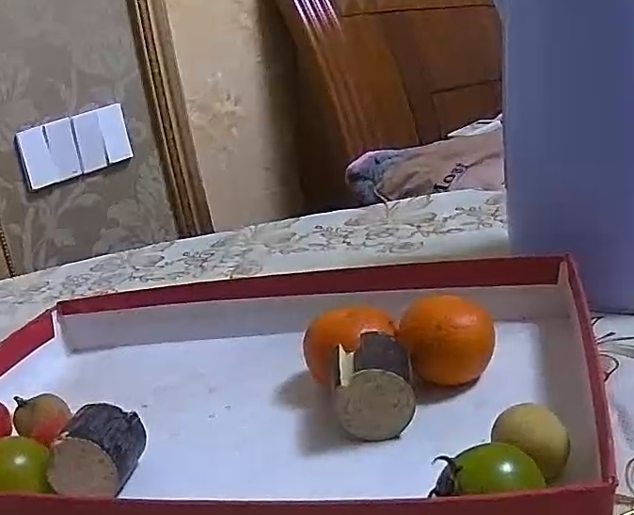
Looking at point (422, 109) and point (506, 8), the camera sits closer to point (506, 8).
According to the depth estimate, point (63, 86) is three feet from the camera.
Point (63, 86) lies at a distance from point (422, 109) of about two feet.
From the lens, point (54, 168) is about three feet away.
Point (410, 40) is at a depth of five feet.
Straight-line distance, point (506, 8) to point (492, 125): three feet.
